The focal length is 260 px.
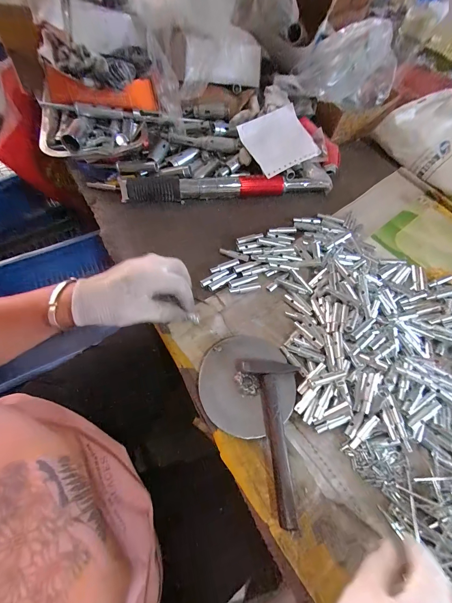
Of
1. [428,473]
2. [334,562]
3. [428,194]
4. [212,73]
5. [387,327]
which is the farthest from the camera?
[428,194]

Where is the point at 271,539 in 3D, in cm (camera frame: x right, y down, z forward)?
(4.8, 25.4, 28.2)

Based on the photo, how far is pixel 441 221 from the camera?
0.524m

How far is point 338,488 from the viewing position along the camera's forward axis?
31.0 cm

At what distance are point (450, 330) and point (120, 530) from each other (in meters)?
0.522

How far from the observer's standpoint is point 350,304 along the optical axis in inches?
15.58

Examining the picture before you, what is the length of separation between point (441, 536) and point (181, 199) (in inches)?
22.78

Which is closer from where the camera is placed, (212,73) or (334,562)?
(334,562)

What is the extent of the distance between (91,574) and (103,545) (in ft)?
0.084

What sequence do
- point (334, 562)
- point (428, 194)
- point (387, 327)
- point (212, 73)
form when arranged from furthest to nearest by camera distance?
point (428, 194), point (212, 73), point (387, 327), point (334, 562)

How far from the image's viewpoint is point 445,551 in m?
0.282

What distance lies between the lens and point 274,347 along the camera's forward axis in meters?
0.378

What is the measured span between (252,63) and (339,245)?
1.295 ft

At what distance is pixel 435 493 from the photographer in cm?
30.6

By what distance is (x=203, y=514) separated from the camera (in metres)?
0.469

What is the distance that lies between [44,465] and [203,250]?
1.408 ft

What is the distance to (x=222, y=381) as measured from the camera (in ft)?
1.161

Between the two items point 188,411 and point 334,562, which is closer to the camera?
point 334,562

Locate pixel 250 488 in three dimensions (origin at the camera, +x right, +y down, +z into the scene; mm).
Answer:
(28, 211, 299)

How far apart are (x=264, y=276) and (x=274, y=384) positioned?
0.577ft

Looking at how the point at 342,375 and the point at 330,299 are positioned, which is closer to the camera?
the point at 342,375

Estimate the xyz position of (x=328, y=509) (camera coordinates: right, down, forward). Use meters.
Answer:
(0.116, 0.236, 0.300)

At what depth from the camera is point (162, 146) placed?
1.621ft
